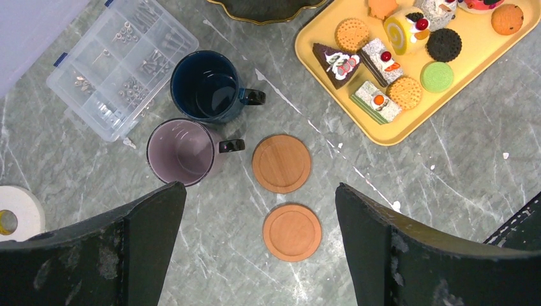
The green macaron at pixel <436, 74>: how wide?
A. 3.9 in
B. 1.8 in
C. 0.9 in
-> B
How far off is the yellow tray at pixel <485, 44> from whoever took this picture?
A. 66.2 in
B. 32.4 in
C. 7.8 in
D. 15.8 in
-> D
